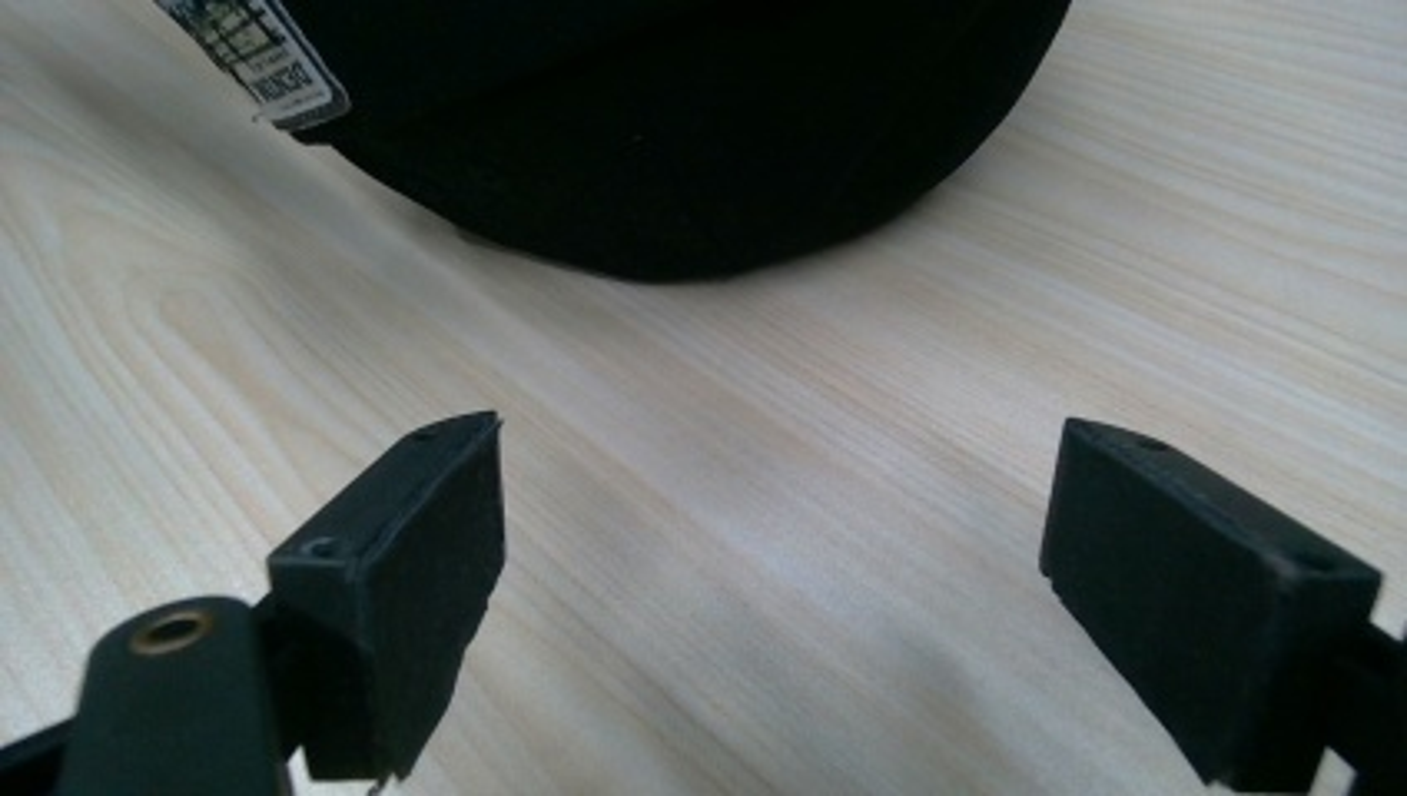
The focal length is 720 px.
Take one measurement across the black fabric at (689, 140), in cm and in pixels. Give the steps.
Actual size ≈ 13.9 cm
Edges: (306, 140), (980, 140)
Size in the image = 980 − 306 = 674 px
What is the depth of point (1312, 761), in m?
0.065
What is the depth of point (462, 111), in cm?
12.3
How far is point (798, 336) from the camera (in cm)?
16.3
